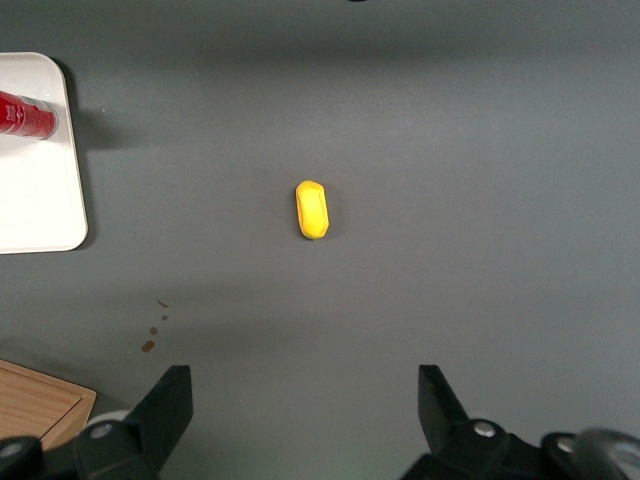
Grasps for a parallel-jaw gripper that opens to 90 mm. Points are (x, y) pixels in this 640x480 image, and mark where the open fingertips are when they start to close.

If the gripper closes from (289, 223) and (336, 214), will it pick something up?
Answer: Yes

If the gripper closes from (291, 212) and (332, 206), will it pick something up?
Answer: Yes

